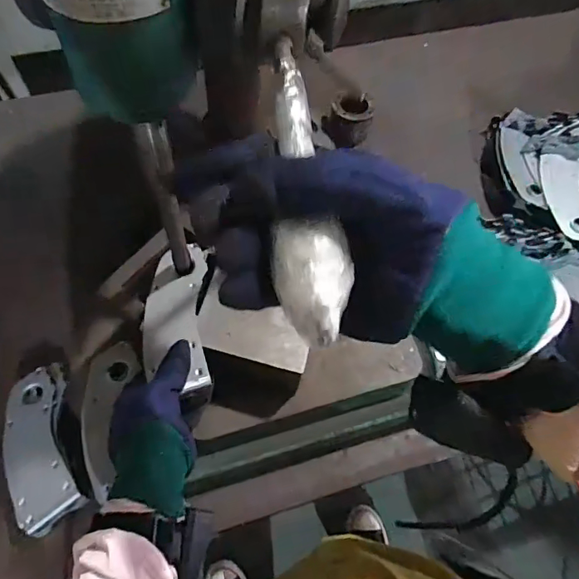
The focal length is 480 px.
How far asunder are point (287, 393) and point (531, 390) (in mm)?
337

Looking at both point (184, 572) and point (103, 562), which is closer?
point (103, 562)

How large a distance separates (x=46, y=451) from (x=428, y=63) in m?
0.758

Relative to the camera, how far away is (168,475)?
42.5 centimetres

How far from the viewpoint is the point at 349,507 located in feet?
4.028

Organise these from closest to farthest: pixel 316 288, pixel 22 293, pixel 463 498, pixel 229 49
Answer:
pixel 316 288 → pixel 229 49 → pixel 22 293 → pixel 463 498

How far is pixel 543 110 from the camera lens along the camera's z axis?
0.951 meters

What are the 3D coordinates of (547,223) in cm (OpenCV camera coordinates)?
(40.2, -10.5, 75.1)

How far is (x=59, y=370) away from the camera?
616 mm

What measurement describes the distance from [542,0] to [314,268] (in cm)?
178.4

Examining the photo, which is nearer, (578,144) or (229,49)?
(229,49)

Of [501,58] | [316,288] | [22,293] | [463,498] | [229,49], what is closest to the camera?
[316,288]

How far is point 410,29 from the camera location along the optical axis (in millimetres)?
1324

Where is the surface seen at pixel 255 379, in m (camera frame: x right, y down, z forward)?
(-0.040, 0.101, 0.557)

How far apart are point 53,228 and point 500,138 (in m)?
0.760

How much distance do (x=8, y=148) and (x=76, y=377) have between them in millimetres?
390

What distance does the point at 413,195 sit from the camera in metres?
0.210

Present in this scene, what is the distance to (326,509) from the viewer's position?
123.4 cm

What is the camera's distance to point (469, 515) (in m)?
1.294

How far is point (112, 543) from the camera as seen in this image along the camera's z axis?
1.184 ft

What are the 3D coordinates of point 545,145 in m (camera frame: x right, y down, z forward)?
(0.422, -0.239, 0.783)

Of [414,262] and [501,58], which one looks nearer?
[414,262]

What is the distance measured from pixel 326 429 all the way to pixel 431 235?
0.421m
